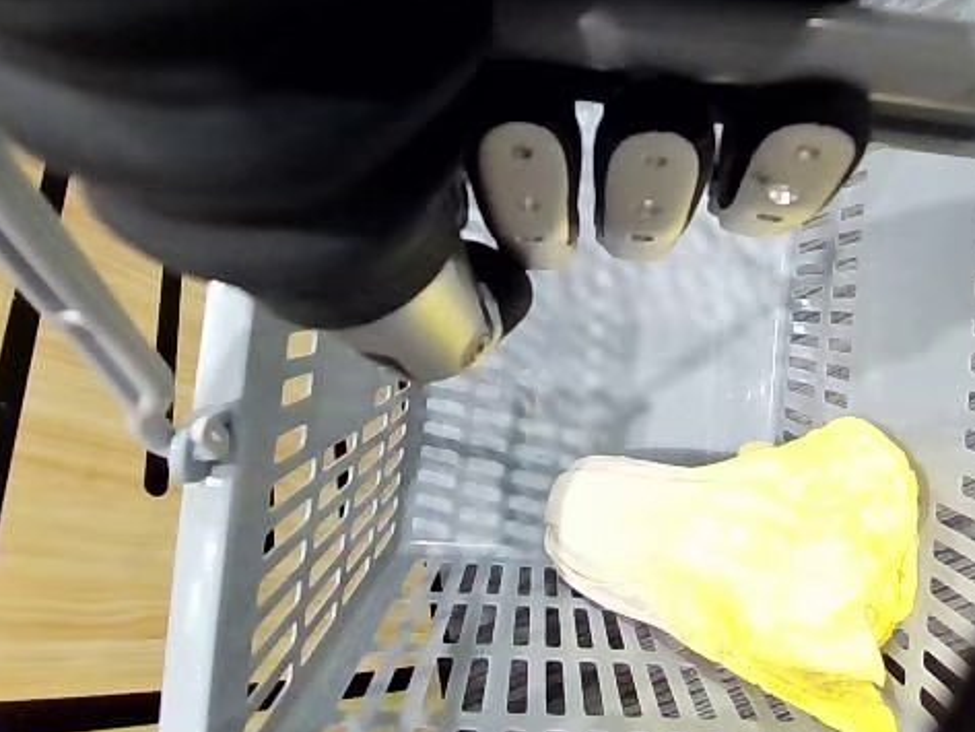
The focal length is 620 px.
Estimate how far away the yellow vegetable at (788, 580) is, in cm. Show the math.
Real size ≈ 15.3 cm
Edges: (563, 573), (914, 585)
Size in pixels = √((914 - 563)² + (585 - 573)²) = 351 px
Depth = focal length × real size / size in pixels = 620 × 15.3 / 351 = 27.0 cm
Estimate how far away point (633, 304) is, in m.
0.36
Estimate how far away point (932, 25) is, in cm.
7.2
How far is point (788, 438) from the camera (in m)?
0.33
